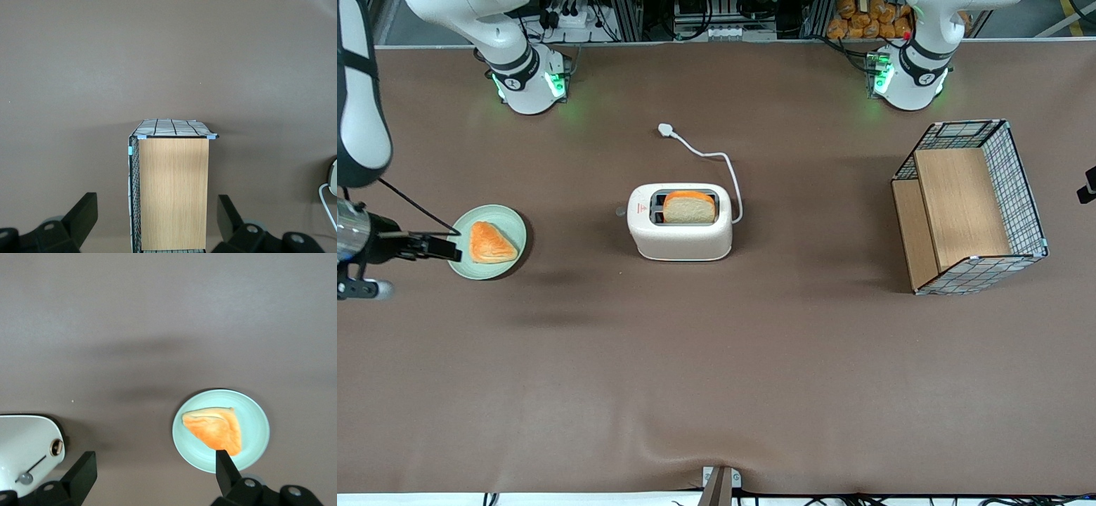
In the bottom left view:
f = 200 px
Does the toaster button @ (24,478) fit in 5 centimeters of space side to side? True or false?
True.
